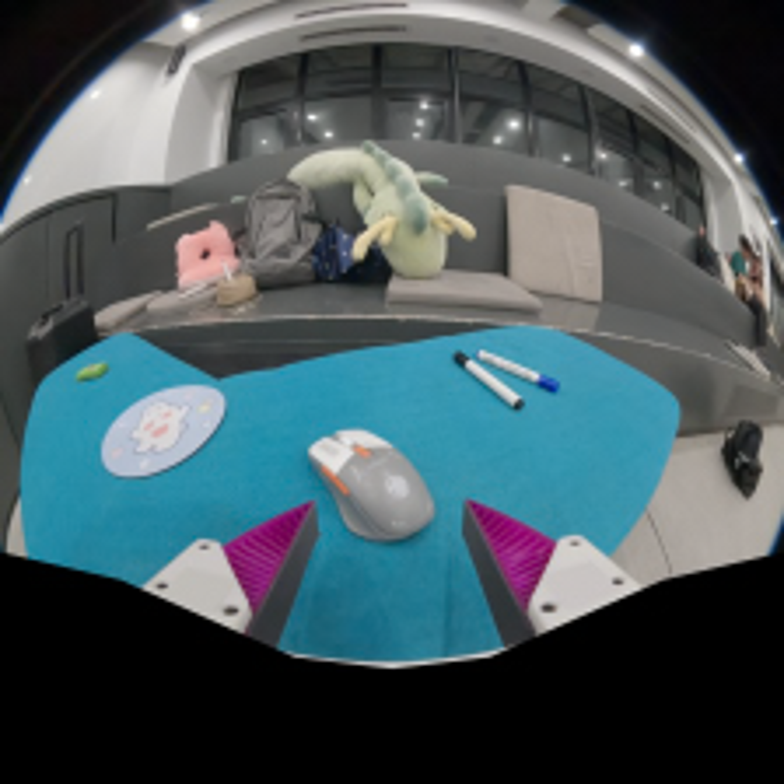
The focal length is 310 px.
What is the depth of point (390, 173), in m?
0.880
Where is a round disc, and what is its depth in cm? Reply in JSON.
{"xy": [162, 432], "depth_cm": 29.1}
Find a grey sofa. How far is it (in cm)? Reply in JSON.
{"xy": [526, 246], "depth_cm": 106.0}
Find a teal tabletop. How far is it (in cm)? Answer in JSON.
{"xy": [211, 509], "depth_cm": 21.3}
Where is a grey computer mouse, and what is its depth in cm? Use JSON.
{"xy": [369, 481], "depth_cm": 21.6}
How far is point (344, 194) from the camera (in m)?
1.059
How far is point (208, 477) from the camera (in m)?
0.244
